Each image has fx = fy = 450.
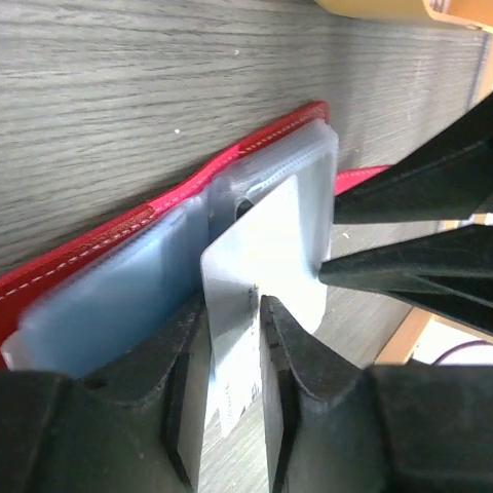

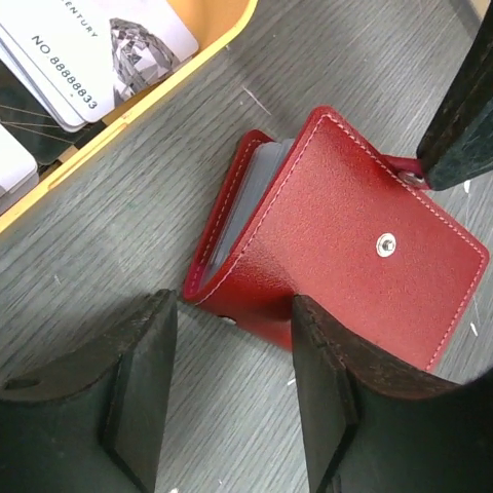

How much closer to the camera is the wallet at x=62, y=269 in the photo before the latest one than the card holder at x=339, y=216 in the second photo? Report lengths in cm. 4.9cm
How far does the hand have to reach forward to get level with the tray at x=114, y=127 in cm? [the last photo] 0.7cm
